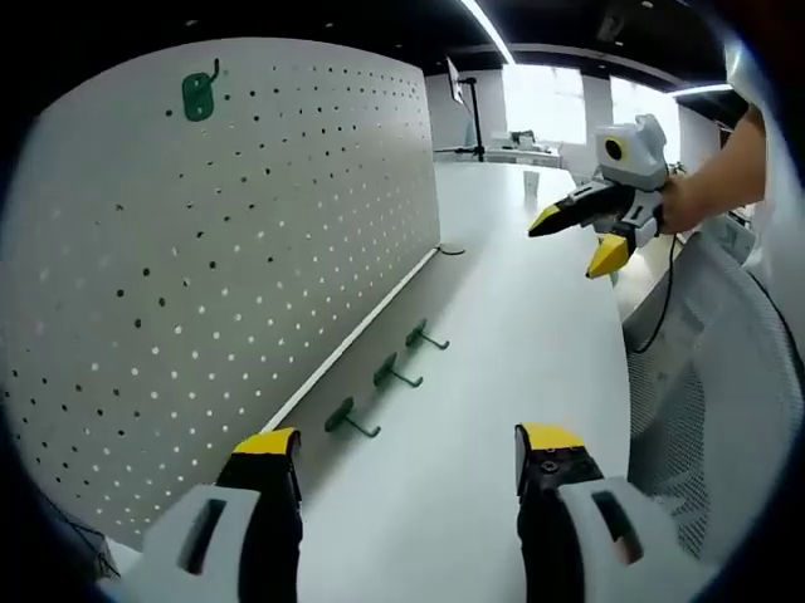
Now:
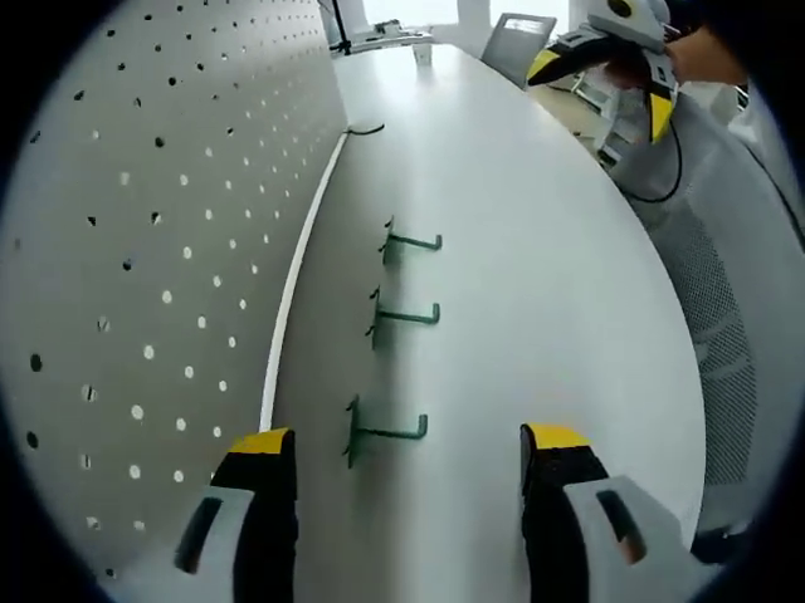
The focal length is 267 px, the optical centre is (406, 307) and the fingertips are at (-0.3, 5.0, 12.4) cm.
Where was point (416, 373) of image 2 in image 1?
[390, 406]
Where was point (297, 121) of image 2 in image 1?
[390, 222]
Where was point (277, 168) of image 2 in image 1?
[353, 260]
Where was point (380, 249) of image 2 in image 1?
[408, 336]
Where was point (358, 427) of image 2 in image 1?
[344, 415]
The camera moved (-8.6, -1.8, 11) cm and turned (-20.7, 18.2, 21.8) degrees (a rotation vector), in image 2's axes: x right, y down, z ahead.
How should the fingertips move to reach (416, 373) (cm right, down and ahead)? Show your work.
In image 1: (390, 406)
Lens distortion: small
Without the rotation = (390, 406) rotated by (20.7, -18.2, -21.8) degrees = (326, 324)
Disparity in x = 326 - 416 = -90 px
Pixels from centre = 326 - 406 = -80 px
Depth = (focal length * move right - pixels from centre * move ahead) / disparity = (267 * (-8.6) - (-80) * 11) / (-90) = (-2296.2 - (-880)) / (-90) = -1416.2 / (-90) = 15.7 cm
Right of the camera = (x - centre x) * depth / focal length = (416 - 406) * 15.7 / 267 = 0.6 cm
Down from the camera = (y - centre y) * depth / focal length = (373 - 307) * 15.7 / 267 = 3.9 cm
From the fingertips = (right, down, depth) - fingertips = (0.6, 3.9, 15.7) - (-0.3, 5.0, 12.4) = (0.9, -1.1, 3.3) cm
If I closed now, would that point be between the fingertips? no
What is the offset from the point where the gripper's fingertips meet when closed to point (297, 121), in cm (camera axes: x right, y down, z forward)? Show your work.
In image 1: (390, 222)
Lens distortion: too large to triangulate
Depth ≈ 18.8 cm
Right of the camera ≈ -10.1 cm
Down from the camera ≈ -17.3 cm
From the fingertips = (right, down, depth) - fingertips = (-10.1, -17.3, 18.8) - (-0.3, 5.0, 12.4) = (-9.8, -22.3, 6.4) cm
If I closed now, would that point be between the fingertips? no
